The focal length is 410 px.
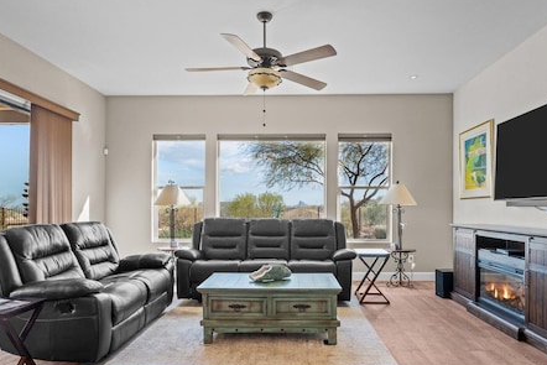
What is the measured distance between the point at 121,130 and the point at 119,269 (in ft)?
9.33

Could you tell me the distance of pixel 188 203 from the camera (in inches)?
223

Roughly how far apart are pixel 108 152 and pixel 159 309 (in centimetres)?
333

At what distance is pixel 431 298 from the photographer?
4961mm

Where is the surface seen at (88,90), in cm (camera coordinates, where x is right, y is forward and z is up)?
(-262, 600, 129)

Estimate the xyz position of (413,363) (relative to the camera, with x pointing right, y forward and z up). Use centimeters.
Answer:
(102, 286, -131)

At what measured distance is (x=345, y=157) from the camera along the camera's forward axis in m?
6.36

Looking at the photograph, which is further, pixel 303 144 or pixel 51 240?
pixel 303 144

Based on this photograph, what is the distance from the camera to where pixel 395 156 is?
6.24 m

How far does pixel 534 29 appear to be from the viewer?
3.97 m

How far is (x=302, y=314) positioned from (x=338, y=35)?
2728mm

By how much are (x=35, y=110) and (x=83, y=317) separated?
2.93m

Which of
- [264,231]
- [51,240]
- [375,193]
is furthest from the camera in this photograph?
[375,193]

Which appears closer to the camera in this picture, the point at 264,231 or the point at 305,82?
the point at 305,82

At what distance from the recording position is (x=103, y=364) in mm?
2869

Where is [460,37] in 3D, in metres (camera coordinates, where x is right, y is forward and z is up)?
(1.91, 4.20, 1.47)

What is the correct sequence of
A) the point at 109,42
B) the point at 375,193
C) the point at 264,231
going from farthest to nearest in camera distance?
the point at 375,193 → the point at 264,231 → the point at 109,42

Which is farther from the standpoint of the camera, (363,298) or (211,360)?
(363,298)

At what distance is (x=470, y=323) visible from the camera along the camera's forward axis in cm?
388

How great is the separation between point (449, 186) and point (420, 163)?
56 cm

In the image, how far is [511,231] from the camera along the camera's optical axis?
3.57 m

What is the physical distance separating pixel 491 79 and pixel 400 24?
72.1 inches

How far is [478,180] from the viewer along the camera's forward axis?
5.25m
